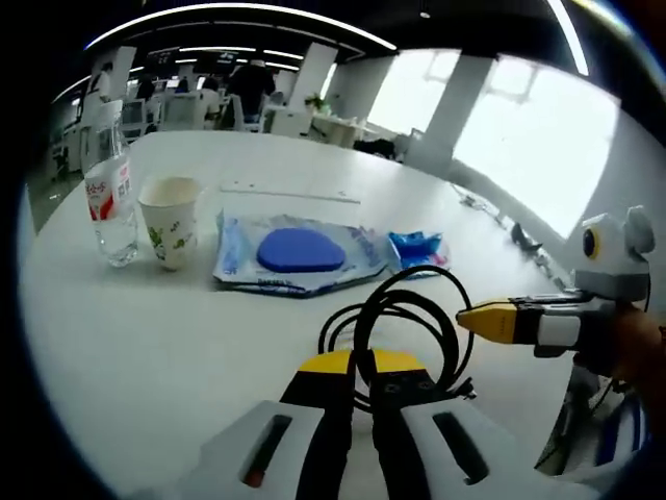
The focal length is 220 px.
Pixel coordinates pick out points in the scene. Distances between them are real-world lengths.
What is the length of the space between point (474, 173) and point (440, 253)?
2378mm

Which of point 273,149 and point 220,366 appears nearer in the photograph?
point 220,366

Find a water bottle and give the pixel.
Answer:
(112, 203)

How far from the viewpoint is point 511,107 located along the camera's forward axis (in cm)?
160.3

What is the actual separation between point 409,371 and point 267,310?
15.5 centimetres

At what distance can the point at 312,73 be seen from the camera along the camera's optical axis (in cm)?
398.8

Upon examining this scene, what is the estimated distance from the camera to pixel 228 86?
61.06 inches

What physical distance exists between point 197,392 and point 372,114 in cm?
471.8

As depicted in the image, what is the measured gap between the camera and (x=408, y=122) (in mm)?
3033

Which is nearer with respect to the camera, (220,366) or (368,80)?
(220,366)

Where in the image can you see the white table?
(125, 333)

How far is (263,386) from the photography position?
13.7 cm

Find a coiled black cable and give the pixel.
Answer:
(401, 313)

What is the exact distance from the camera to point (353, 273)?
265 millimetres

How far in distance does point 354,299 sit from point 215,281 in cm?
15.3

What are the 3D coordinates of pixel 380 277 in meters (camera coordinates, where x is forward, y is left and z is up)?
(0.293, -0.034, -0.029)

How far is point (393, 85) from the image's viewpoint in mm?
3201

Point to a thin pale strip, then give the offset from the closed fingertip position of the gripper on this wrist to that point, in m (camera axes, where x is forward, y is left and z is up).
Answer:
(289, 194), offset (0.271, 0.120, 0.167)

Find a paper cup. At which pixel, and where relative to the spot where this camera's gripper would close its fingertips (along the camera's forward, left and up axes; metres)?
(170,219), offset (0.019, 0.161, 0.083)

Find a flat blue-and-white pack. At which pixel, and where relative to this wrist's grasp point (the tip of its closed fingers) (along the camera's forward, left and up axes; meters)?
[299, 253], offset (0.132, 0.063, 0.053)

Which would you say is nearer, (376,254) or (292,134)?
(376,254)

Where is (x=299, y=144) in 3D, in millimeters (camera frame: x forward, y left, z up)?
(753, 213, 427)

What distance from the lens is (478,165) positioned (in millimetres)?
2134
